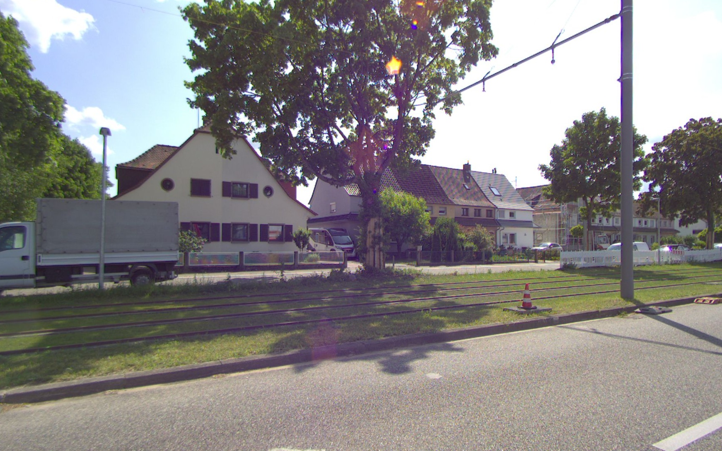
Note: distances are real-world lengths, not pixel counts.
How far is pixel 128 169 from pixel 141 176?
2.06 metres

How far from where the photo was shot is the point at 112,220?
41.8ft

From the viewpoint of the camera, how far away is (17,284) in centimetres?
1154

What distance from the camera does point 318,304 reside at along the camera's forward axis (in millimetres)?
9594

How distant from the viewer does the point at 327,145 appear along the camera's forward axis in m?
18.9

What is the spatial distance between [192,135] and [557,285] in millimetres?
23443

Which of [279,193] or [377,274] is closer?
[377,274]

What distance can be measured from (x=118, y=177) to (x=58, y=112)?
47.8 feet

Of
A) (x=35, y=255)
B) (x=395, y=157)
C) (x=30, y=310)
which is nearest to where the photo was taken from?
(x=30, y=310)

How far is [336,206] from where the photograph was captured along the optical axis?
39542 mm

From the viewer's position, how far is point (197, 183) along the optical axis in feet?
88.7

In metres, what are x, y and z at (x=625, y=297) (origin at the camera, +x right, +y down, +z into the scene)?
(6.86, 1.79, 10.53)

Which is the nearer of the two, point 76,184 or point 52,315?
point 52,315

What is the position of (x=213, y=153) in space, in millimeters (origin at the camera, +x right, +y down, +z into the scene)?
(-9976, -4674, 27642)

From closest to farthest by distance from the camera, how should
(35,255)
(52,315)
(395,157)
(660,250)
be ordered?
(52,315)
(35,255)
(395,157)
(660,250)

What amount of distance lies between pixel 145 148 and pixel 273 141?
15624mm

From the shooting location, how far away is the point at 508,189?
5226cm

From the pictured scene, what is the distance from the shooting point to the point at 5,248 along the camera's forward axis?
11.4 meters

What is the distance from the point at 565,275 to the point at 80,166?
140 feet

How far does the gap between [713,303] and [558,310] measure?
5.10 meters

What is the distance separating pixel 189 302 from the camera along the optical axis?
10048 mm

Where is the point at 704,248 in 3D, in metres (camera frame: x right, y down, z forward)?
(28.41, 1.83, 33.57)

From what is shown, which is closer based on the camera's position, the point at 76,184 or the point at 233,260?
the point at 233,260
